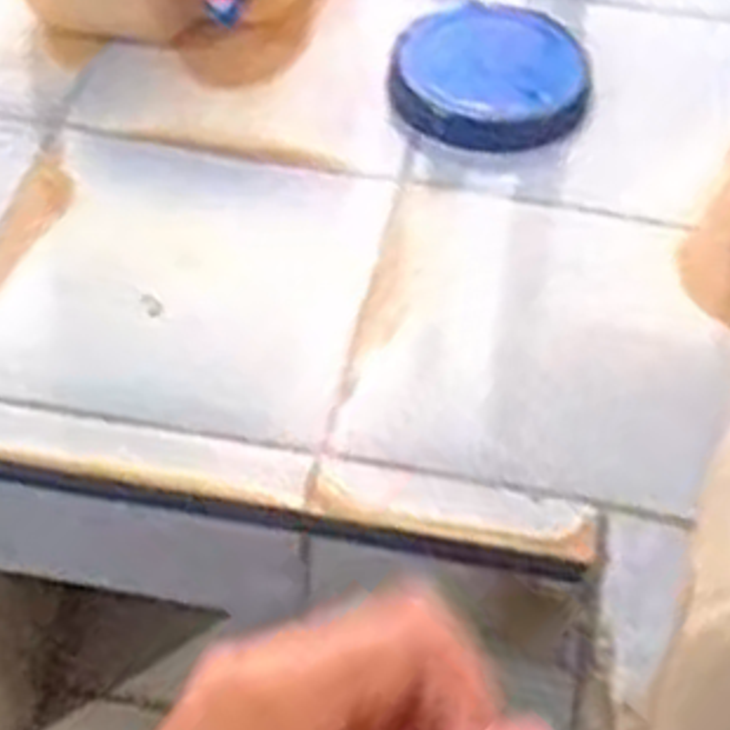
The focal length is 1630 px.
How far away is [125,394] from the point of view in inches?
33.04

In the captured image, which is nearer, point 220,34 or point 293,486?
point 293,486

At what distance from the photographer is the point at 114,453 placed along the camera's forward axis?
2.595 feet

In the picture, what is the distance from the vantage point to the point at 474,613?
0.768 meters

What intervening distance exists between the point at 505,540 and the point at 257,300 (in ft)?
0.654

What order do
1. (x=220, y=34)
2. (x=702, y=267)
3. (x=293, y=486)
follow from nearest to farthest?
(x=293, y=486), (x=702, y=267), (x=220, y=34)

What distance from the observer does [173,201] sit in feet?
2.961

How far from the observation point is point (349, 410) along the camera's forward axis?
81.4cm

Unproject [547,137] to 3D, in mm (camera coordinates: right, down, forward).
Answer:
(107, -133, 945)

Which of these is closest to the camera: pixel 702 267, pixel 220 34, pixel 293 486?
pixel 293 486

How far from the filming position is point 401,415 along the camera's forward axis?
813 millimetres

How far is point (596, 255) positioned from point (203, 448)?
0.813 ft

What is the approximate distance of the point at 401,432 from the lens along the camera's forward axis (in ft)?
2.655

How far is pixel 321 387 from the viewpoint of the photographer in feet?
2.827

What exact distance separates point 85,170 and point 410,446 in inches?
9.72

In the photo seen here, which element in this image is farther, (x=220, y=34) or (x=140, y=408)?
(x=220, y=34)

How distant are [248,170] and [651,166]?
0.323 meters

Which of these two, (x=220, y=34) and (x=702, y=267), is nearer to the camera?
(x=702, y=267)

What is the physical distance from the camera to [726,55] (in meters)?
1.093

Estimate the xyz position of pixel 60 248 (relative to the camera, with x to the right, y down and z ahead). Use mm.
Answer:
(-158, -61, 862)

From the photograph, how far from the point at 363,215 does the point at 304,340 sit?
0.091m

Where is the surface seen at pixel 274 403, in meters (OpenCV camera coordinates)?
(-0.046, 0.019, 0.856)

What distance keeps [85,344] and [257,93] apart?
0.202 meters
